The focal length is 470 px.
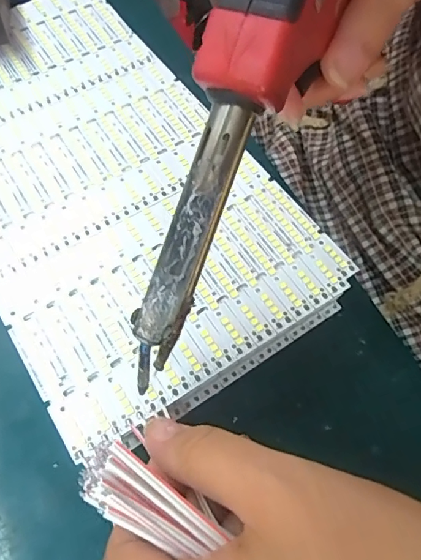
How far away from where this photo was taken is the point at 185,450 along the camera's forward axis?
0.154 m

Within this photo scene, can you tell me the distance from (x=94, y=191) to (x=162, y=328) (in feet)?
0.334

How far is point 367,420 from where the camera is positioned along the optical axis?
236 millimetres

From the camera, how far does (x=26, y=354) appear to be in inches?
7.70

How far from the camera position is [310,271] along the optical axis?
0.229 metres

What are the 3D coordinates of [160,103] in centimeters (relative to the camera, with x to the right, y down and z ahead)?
(-2.8, -10.0, 26.2)

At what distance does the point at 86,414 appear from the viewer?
18.9 centimetres

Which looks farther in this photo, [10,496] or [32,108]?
[32,108]

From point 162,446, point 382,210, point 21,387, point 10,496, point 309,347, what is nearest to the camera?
point 162,446

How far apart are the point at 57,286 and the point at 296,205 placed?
0.126m

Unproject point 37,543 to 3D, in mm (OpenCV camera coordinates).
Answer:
(-72, 108, 195)

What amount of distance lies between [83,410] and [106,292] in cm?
5.2

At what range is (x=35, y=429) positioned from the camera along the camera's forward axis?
0.215 meters

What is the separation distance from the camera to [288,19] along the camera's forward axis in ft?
0.445

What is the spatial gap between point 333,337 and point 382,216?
93 millimetres

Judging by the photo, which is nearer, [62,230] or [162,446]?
[162,446]

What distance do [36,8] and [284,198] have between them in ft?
0.650

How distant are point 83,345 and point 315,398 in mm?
115

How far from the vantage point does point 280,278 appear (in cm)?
22.6

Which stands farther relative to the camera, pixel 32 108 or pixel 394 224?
pixel 394 224

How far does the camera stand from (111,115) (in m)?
0.256

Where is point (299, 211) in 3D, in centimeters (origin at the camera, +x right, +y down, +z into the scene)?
(4.5, -3.5, 24.5)

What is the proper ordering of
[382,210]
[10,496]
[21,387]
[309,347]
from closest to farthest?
[10,496] → [21,387] → [309,347] → [382,210]
